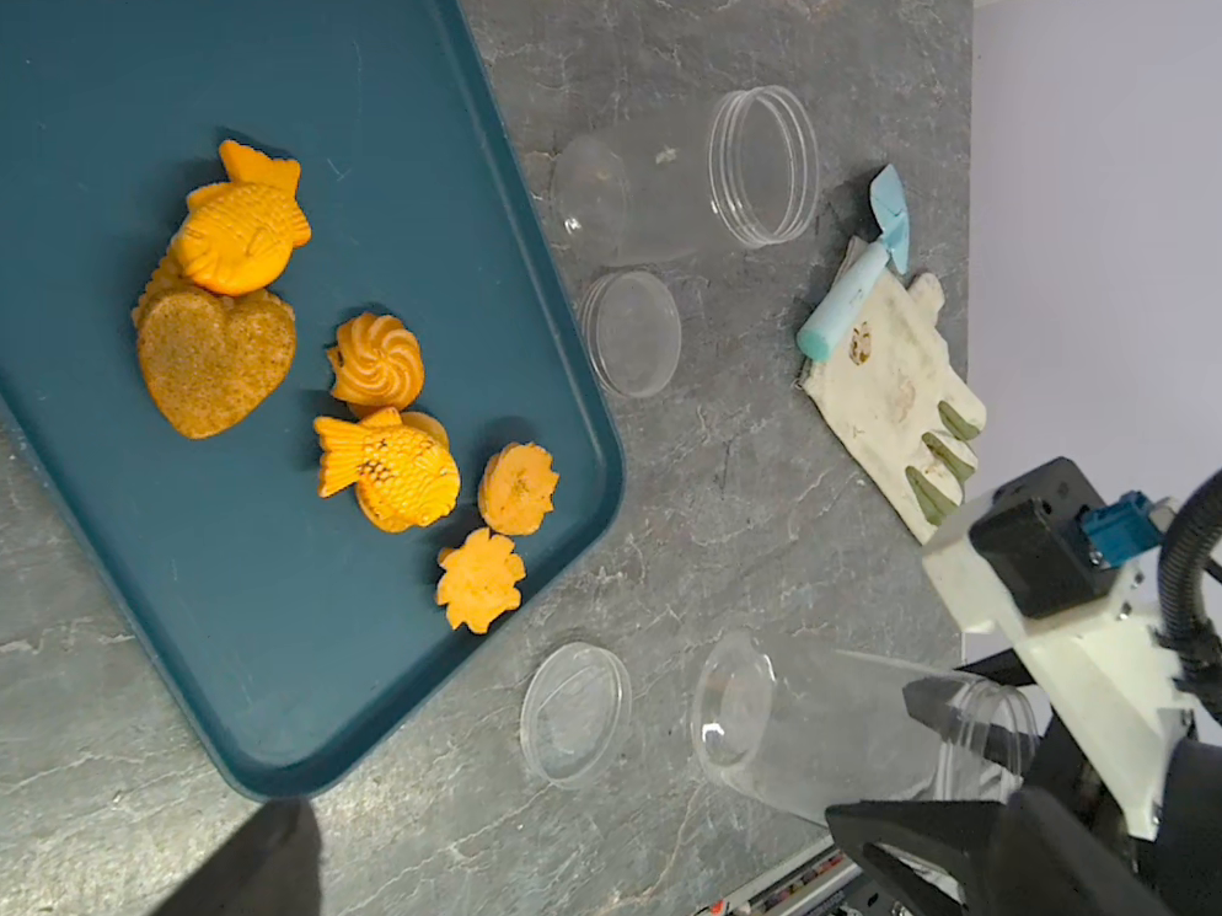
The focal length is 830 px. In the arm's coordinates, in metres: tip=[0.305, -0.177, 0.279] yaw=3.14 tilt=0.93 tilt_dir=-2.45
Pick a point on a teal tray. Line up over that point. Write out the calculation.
Teal tray: pixel (20, 71)
Going straight down, the gripper lands at: (76, 584)
Error right in the picture ≈ -0.022 m
Error up in the picture ≈ 0.153 m
Picture right, in the arm's axes = (cos(yaw), sin(yaw)) = (cos(3.14), sin(3.14)) = (-1.000, 0.002)
Picture up, in the arm's axes = (-sin(yaw), cos(yaw)) = (-0.002, -1.000)
Move = error right × picture right + error up × picture up = -0.022 × (-1.000, 0.002) + 0.153 × (-0.002, -1.000) = (0.022, -0.153) m
New position = tip + move = (0.305, -0.177) + (0.022, -0.153) = (0.327, -0.330) m
Distance to move = √(0.022² + (-0.153)²) = 0.155 m
Lined up already (within 0.02 m)? 0.155 ≥ 0.02, so no
